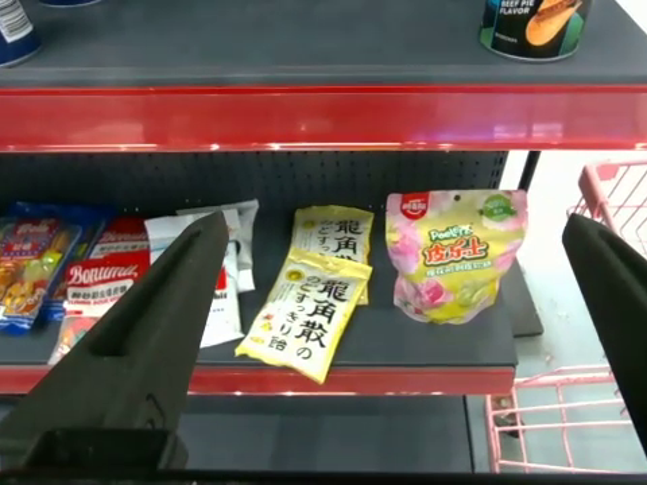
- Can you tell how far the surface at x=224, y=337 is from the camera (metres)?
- approx. 0.632 m
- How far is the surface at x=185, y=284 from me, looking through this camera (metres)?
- approx. 0.099 m
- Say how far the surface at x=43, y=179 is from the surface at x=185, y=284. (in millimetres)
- approx. 818 mm
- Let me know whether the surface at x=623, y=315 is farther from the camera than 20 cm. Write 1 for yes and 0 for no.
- 0
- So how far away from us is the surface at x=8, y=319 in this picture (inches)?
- approx. 26.0 in
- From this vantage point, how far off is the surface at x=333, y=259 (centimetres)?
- approx. 68.7 cm
